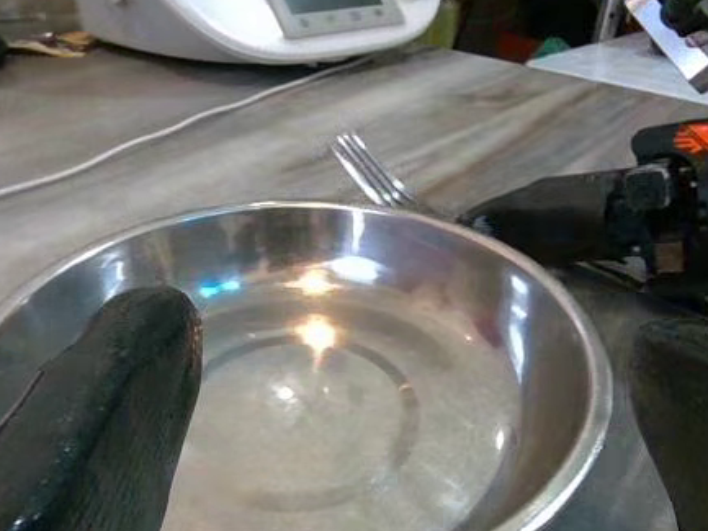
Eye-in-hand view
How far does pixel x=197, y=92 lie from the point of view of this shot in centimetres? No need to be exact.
47 centimeters
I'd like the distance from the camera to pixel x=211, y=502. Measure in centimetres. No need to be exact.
17 centimeters
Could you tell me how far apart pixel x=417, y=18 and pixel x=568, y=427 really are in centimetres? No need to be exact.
49 centimeters
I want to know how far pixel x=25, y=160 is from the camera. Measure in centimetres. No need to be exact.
36 centimeters
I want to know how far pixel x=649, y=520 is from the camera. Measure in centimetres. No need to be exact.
16 centimeters
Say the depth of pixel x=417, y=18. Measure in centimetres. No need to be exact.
58 centimeters
